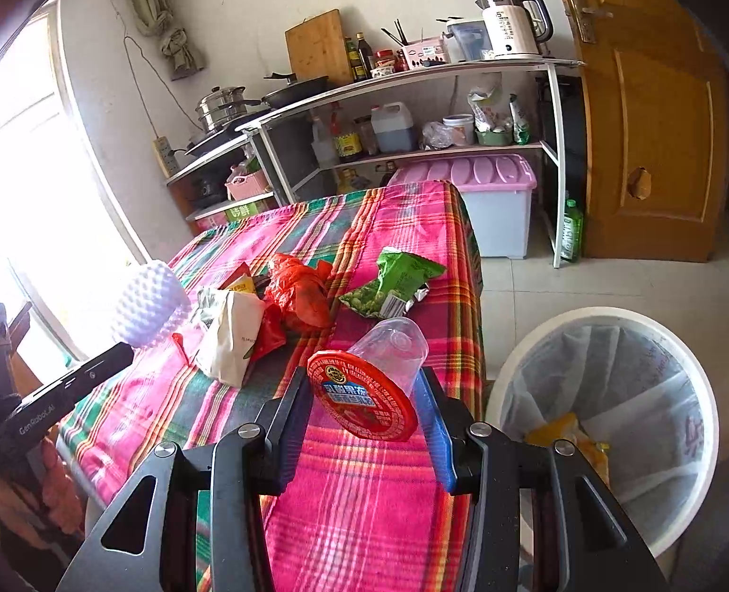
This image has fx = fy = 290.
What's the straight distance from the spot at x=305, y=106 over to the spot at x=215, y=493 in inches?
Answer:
43.2
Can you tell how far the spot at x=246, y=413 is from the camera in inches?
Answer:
8.0
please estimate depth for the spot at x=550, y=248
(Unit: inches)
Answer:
38.9
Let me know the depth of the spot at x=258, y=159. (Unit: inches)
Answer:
38.9
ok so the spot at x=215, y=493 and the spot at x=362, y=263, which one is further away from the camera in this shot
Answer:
spot at x=362, y=263
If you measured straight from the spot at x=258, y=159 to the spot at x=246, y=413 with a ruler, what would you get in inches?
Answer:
41.3
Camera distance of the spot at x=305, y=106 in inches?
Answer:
33.9
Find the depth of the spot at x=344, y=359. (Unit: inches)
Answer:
3.8
